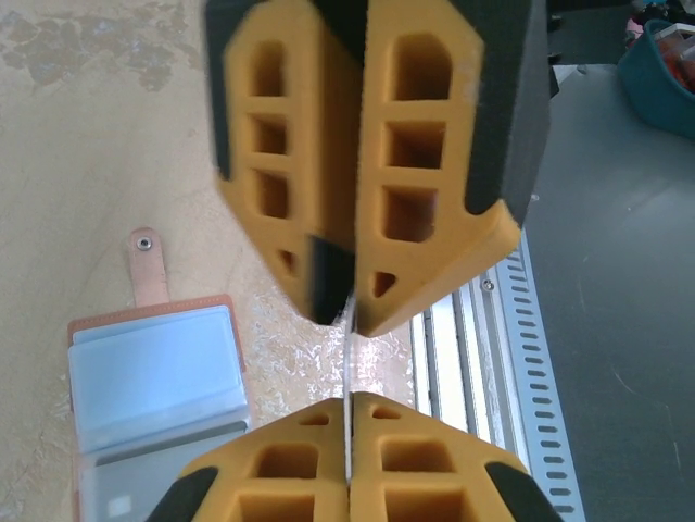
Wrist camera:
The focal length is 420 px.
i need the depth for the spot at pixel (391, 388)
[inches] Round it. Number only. 12
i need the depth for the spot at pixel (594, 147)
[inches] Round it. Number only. 21
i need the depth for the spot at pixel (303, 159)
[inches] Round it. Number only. 3
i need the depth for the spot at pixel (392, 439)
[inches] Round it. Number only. 3
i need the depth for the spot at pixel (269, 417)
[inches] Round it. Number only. 11
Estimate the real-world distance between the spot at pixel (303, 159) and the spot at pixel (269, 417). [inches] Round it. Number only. 9
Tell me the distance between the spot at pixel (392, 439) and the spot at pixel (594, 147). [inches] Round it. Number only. 23
